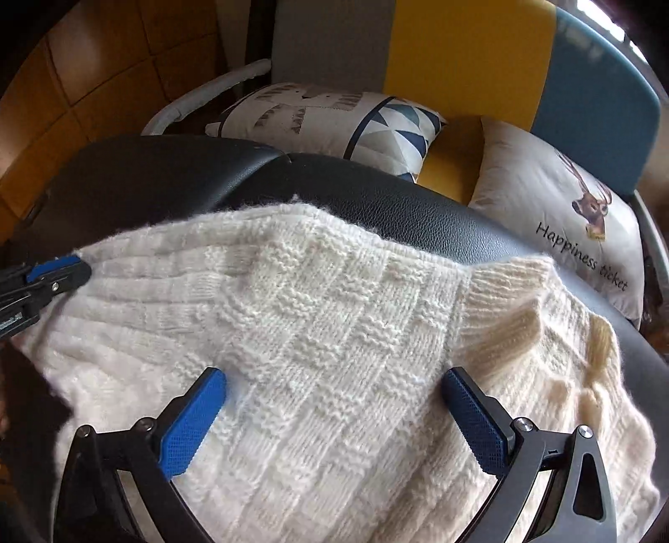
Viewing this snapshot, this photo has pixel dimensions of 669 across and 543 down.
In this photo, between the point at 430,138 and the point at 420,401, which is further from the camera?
the point at 430,138

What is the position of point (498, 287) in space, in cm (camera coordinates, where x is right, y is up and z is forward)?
(8.7, 0.2, 11.6)

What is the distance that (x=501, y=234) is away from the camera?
0.16 metres

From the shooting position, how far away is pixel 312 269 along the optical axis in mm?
120

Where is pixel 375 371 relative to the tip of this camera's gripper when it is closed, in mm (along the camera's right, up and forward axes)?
(17, 1, -24)

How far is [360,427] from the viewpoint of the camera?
9.7 cm

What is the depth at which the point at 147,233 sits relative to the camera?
5.33 inches

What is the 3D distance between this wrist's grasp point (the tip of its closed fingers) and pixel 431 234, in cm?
9.9

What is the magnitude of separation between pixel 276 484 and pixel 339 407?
1.80 inches

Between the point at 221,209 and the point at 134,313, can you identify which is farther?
the point at 221,209

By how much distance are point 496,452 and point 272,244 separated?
0.13 m

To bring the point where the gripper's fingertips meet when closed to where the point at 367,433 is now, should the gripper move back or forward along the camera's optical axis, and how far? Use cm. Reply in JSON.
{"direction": "back", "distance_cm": 3.3}

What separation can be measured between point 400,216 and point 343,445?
5.56 inches

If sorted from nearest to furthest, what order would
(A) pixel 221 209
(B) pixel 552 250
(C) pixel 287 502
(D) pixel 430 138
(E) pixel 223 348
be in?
(C) pixel 287 502 → (E) pixel 223 348 → (A) pixel 221 209 → (B) pixel 552 250 → (D) pixel 430 138

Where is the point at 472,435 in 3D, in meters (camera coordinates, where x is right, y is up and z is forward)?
(0.051, -0.054, 0.073)

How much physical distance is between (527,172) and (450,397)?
46.0 cm

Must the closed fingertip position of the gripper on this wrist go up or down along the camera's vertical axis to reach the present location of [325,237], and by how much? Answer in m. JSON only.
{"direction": "up", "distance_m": 0.062}

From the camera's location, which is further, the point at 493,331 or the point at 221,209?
the point at 221,209

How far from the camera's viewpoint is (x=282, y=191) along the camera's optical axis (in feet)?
0.60

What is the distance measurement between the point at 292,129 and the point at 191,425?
0.49 m

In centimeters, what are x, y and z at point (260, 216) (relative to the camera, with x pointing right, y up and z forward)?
(-3.8, 3.8, 12.4)

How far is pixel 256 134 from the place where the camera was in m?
0.44

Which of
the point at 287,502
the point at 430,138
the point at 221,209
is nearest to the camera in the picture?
the point at 287,502

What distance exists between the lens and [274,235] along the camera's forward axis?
120 millimetres

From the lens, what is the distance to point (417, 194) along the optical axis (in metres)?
0.18

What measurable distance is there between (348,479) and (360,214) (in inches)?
6.07

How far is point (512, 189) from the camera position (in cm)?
33.9
